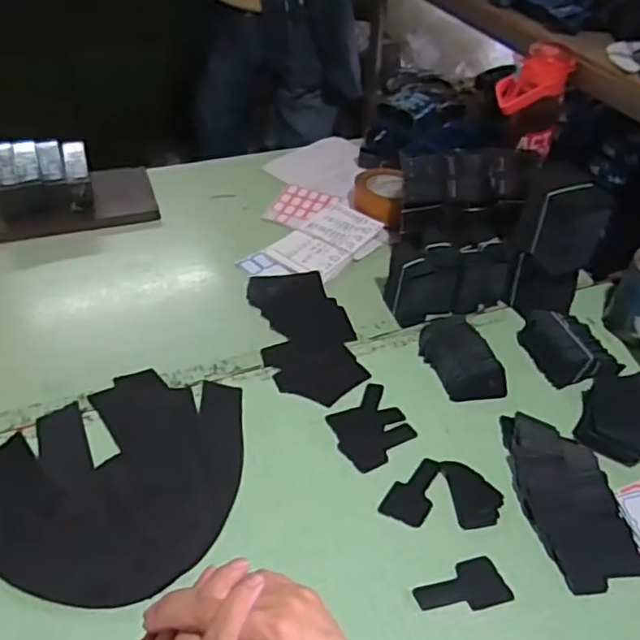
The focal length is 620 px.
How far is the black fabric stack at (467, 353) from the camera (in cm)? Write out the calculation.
Edge pixels: (434, 319), (489, 399)
Real size ~ 12.4 cm
Size in the image = sqrt((489 - 434)**2 + (399 - 319)**2) = 97 px
Distance = focal length * real size / size in the image = 620 * 12.4 / 97 = 79.3 cm
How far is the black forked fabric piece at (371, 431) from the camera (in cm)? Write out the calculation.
Edge pixels: (341, 452), (398, 408)
Real size ~ 8.2 cm
Size in the image = sqrt((398 - 341)**2 + (452 - 408)**2) = 72 px
Distance = focal length * real size / size in the image = 620 * 8.2 / 72 = 70.6 cm
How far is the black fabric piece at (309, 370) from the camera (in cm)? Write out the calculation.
Edge pixels: (265, 366), (369, 373)
Real size ~ 13.1 cm
Size in the image = sqrt((369 - 265)**2 + (373 - 366)**2) = 104 px
Distance = focal length * real size / size in the image = 620 * 13.1 / 104 = 78.1 cm
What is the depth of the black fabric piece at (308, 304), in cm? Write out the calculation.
Edge pixels: (249, 278), (356, 338)
Real size ~ 17.0 cm
Size in the image = sqrt((356 - 249)**2 + (338 - 278)**2) = 123 px
Distance = focal length * real size / size in the image = 620 * 17.0 / 123 = 85.7 cm
